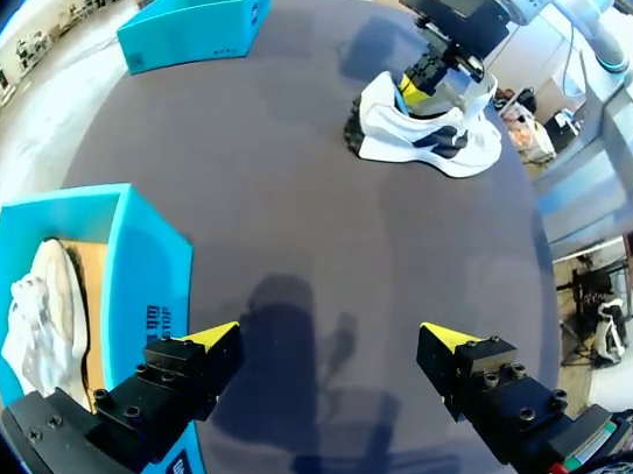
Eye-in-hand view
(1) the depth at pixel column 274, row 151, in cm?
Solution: It's 32.5 centimeters away.
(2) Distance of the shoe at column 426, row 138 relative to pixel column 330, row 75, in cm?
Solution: roughly 24.5 centimeters
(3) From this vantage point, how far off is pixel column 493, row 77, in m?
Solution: The camera is 0.210 meters from pixel column 493, row 77.
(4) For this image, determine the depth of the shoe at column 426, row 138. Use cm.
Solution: The shoe at column 426, row 138 sits about 29.1 centimeters away.
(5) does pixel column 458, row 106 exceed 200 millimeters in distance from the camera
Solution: Yes.
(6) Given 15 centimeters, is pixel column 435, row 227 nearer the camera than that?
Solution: No.
